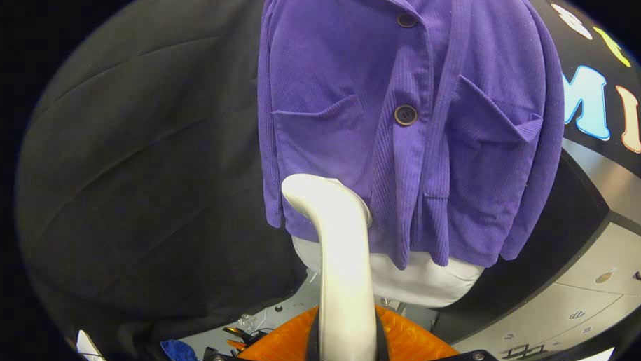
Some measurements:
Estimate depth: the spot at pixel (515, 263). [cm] 29.6 cm
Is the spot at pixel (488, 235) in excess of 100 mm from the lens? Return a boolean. True
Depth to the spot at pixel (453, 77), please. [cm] 14.8 cm
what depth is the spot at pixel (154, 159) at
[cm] 58.2 cm
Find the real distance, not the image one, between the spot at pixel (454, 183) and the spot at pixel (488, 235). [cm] 10.2 cm
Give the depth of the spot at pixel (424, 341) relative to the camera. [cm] 7.3 cm
